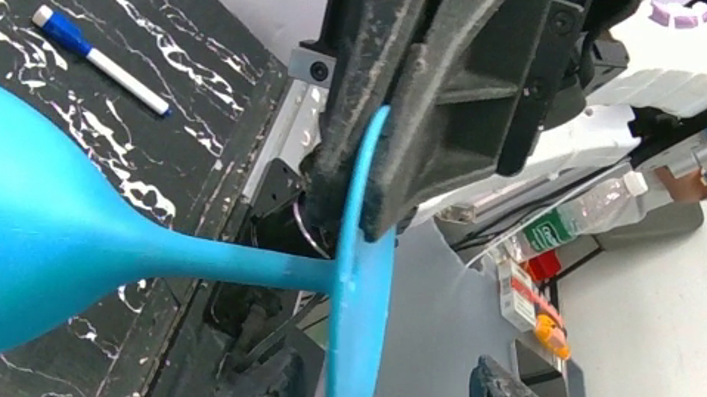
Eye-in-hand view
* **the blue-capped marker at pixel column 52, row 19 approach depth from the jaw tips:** 345mm.
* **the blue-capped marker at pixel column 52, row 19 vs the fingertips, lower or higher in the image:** Higher.
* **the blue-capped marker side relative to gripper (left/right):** Left.
